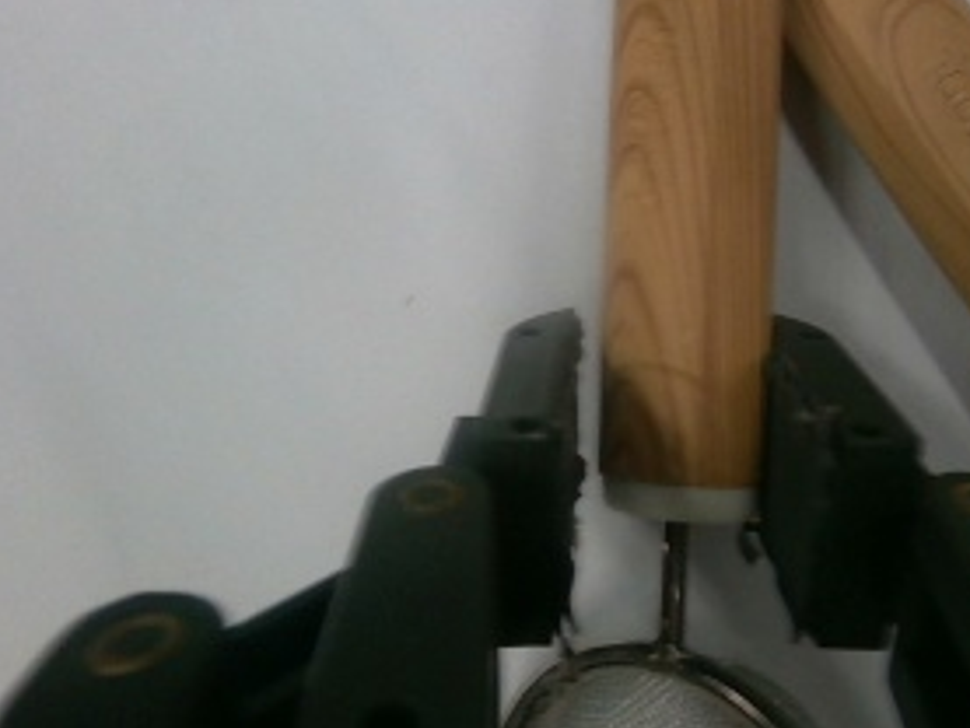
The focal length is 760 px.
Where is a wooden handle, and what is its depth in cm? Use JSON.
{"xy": [695, 138], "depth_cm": 8.7}
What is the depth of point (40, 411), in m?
0.141
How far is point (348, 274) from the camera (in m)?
0.132
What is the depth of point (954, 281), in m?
0.105
